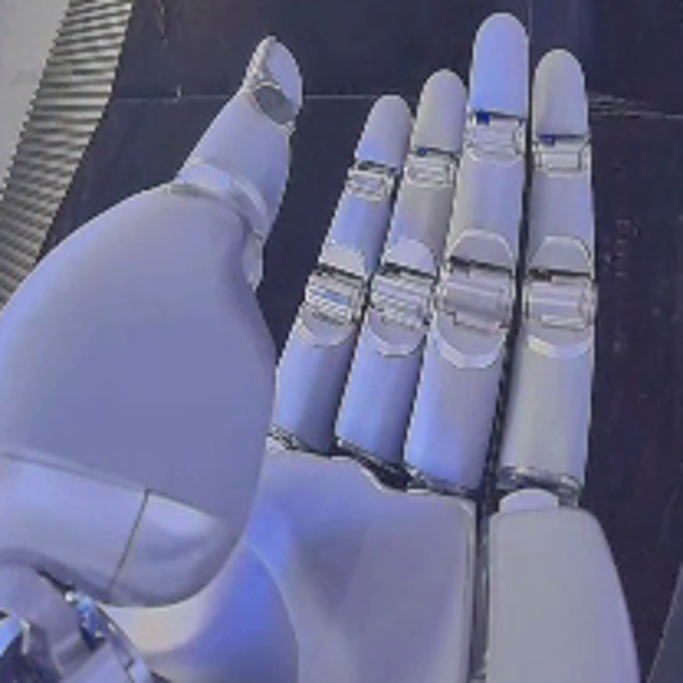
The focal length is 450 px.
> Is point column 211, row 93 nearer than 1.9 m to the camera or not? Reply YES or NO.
YES
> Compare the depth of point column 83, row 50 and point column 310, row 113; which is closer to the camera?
point column 310, row 113
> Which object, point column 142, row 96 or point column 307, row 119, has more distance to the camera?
point column 142, row 96
